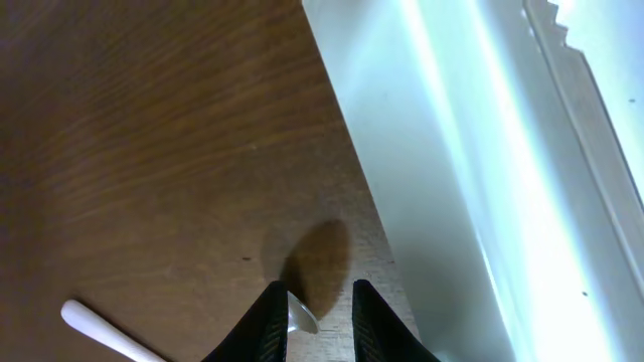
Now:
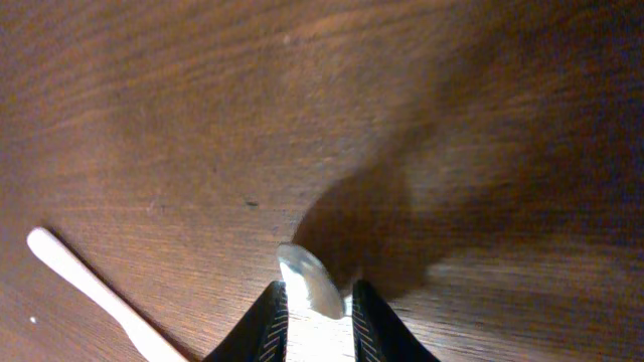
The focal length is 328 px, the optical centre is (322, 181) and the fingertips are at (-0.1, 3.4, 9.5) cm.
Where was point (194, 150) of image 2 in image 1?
[199, 225]
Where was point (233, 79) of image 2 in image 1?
[221, 174]
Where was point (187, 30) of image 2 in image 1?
[184, 143]
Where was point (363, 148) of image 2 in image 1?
[317, 212]
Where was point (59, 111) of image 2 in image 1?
[84, 204]
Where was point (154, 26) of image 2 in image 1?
[159, 141]
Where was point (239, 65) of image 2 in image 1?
[224, 165]
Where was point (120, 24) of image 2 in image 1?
[132, 140]
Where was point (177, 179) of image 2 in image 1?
[187, 247]
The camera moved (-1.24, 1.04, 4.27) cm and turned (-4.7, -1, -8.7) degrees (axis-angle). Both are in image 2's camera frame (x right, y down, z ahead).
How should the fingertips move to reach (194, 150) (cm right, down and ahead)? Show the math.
Match in image 1: (199, 225)
Lens distortion: small
Without the rotation = (199, 225) rotated by (4.7, 1, 8.7) degrees = (203, 179)
Shift in y = 179 - 150 = 29 px
Pixels from centre = 179 - 181 = -2 px
Depth = (focal length · move down - pixels from centre · move ahead) / shift = (328 · 1.04 - (-2) · 4.27) / 29 = (341.12 - (-8.54)) / 29 = 349.66 / 29 = 12.1 cm
Right of the camera = (x - centre x) · depth / focal length = (194 - 322) · 12.1 / 328 = -4.7 cm
Down from the camera = (y - centre y) · depth / focal length = (150 - 181) · 12.1 / 328 = -1.1 cm
Offset = (right, down, depth) - fingertips = (-4.7, -1.1, 12.1) - (-0.1, 3.4, 9.5) = (-4.6, -4.5, 2.6) cm
Is that point where the fingertips would close? no
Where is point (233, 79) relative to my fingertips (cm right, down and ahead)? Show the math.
Match in image 1: (221, 174)
Lens distortion: small
Without the rotation = (221, 174) rotated by (4.7, 1, 8.7) degrees = (231, 132)
Shift in y = 132 - 79 = 53 px
Pixels from centre = 132 - 181 = -49 px
Depth = (focal length · move down - pixels from centre · move ahead) / shift = (328 · 1.04 - (-49) · 4.27) / 53 = (341.12 - (-209.23)) / 53 = 550.35 / 53 = 10.4 cm
Right of the camera = (x - centre x) · depth / focal length = (233 - 322) · 10.4 / 328 = -2.8 cm
Down from the camera = (y - centre y) · depth / focal length = (79 - 181) · 10.4 / 328 = -3.2 cm
Offset = (right, down, depth) - fingertips = (-2.8, -3.2, 10.4) - (-0.1, 3.4, 9.5) = (-2.7, -6.6, 0.9) cm
Is that point where the fingertips would close? no
